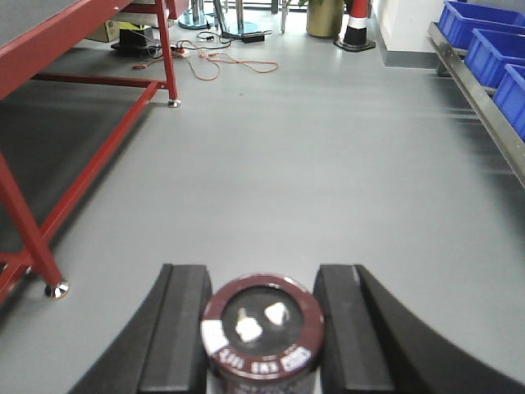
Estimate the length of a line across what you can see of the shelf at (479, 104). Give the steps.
Actual span ≈ 9.8 cm
Opposite edges: (472, 109), (491, 97)
Span in pixels = sqrt((491 - 472)^2 + (109 - 97)^2) = 22 px
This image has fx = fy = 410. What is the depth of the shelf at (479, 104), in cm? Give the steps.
Depth = focal length * actual span / span in pixels = 410 * 9.8 / 22 = 182.6 cm
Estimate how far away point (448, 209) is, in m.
1.69
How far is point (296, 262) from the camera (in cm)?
146.3
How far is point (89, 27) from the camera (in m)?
1.39
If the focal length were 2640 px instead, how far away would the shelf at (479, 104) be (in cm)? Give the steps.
Depth = focal length * actual span / span in pixels = 2640 * 9.8 / 22 = 1176.0 cm
